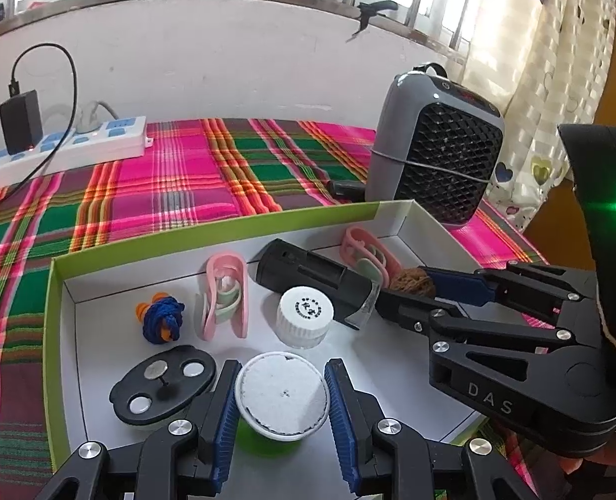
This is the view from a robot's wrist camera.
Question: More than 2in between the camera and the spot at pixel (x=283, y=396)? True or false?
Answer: True

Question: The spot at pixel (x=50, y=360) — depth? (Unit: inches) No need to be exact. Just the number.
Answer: 3

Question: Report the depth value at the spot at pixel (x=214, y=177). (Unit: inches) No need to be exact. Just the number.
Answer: 10

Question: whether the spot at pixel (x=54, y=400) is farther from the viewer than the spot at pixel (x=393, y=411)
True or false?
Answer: False

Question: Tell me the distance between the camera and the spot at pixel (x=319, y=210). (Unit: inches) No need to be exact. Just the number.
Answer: 7

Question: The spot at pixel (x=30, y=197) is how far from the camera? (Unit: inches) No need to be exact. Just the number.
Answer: 8

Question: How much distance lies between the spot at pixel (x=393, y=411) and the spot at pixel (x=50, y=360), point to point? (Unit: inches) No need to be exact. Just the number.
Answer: 6

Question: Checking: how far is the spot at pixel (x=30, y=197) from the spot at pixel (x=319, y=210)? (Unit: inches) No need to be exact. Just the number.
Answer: 10

